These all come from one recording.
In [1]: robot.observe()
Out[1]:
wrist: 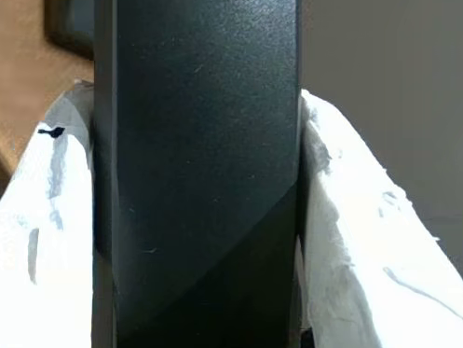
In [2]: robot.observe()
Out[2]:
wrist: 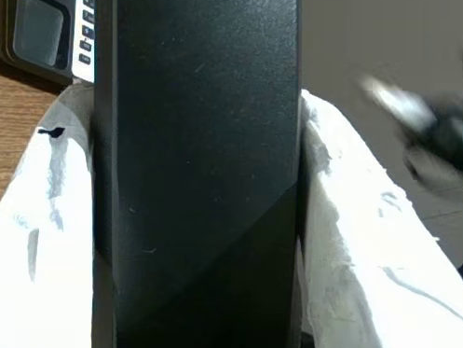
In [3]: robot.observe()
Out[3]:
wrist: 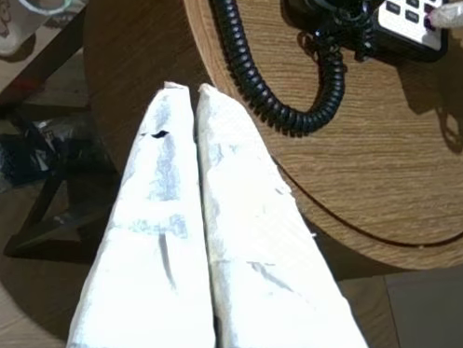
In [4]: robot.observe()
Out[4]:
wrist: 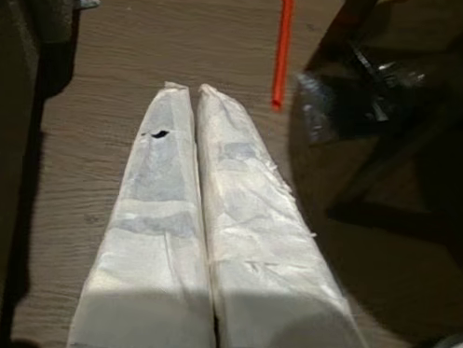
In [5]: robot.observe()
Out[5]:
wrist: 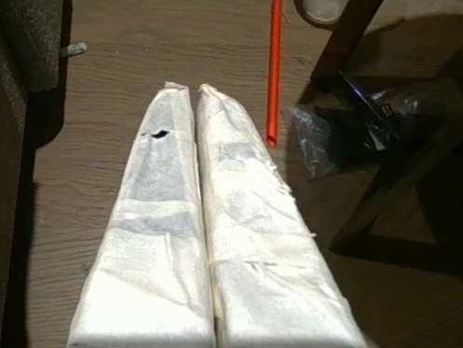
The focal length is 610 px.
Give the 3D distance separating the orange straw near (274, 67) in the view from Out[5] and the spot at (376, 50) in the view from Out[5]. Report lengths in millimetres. Just about 143 millimeters.
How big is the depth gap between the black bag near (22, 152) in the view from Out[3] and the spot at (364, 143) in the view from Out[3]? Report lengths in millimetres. Roughly 428 millimeters.
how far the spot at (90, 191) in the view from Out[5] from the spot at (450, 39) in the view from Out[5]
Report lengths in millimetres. Straight line: 533 millimeters.
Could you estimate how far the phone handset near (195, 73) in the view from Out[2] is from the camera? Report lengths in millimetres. The depth is 112 millimeters.
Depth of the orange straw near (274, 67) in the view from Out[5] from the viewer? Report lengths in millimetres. That's 836 millimeters.
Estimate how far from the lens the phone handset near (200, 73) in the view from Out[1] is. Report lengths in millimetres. Looks like 113 millimeters.
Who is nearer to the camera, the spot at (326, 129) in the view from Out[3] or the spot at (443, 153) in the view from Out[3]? The spot at (326, 129) in the view from Out[3], I think.
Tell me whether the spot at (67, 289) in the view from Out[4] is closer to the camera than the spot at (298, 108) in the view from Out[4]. yes
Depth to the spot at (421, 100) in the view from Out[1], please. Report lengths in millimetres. 1043 millimeters.
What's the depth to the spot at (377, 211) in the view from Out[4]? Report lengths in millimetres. Its depth is about 778 millimeters.
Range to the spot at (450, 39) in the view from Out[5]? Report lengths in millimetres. Depth: 876 millimeters.
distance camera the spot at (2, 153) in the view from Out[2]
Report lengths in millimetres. I'd say 456 millimeters.
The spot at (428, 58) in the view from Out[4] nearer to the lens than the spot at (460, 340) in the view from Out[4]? no
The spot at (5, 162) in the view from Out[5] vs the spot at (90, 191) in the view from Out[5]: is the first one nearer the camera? yes
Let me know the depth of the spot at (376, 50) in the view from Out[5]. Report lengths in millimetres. It's roughly 859 millimeters from the lens.
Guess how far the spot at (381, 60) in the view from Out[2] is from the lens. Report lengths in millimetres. Approximately 1060 millimeters.
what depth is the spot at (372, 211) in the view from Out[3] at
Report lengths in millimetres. The camera is 458 millimeters from the spot at (372, 211) in the view from Out[3].
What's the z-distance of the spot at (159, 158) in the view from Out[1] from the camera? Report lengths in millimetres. Estimated at 113 millimeters.
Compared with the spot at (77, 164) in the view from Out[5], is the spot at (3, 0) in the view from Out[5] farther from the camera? no
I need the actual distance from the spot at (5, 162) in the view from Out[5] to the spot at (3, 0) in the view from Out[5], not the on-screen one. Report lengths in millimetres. Roughly 155 millimeters.
